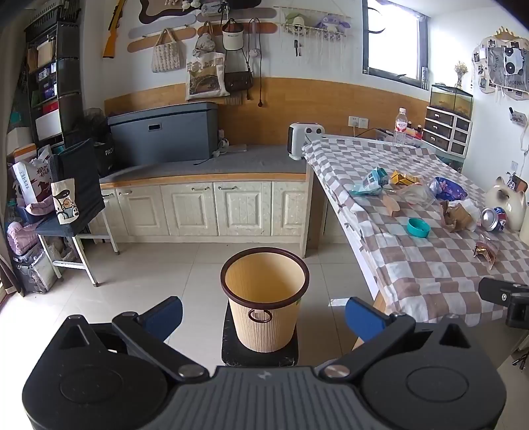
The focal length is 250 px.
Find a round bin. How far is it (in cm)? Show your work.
Location: (265, 282)
Edges: (255, 248), (286, 345)
Apparent size = √((286 − 255)² + (345 − 248)²) = 102 px
Physical size ≈ 32.7 cm
Distance from the camera = focal length × physical size ÷ apparent size = 250 × 32.7 ÷ 102 = 80.1 cm
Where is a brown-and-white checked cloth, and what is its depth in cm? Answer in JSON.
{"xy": [428, 278], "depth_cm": 30.9}
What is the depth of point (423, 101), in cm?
153.8
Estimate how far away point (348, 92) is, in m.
1.565
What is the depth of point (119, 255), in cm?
153.7
